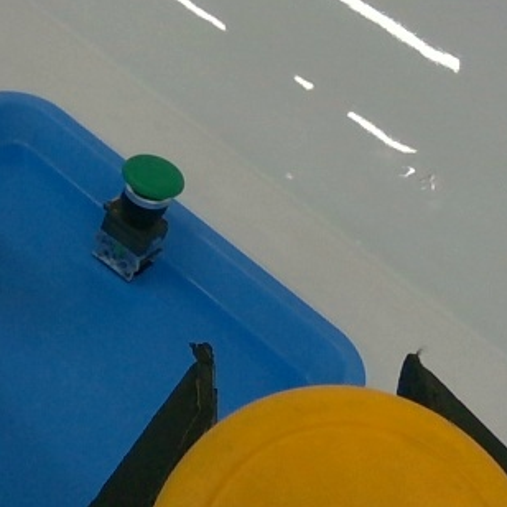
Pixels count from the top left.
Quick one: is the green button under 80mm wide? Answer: Yes
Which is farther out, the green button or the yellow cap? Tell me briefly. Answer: The green button, I'd say.
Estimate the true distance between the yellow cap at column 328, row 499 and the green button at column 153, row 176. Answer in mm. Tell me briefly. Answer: About 339mm.
